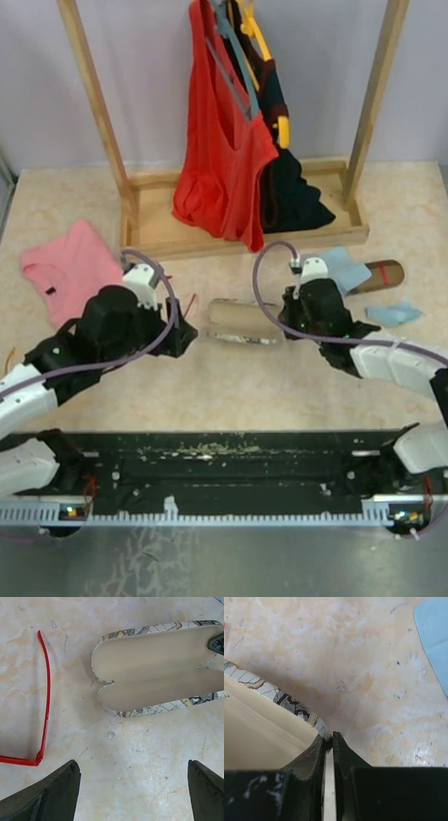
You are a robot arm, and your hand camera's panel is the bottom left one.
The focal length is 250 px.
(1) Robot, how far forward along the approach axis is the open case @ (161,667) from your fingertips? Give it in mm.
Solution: 179 mm.
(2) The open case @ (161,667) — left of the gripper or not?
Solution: no
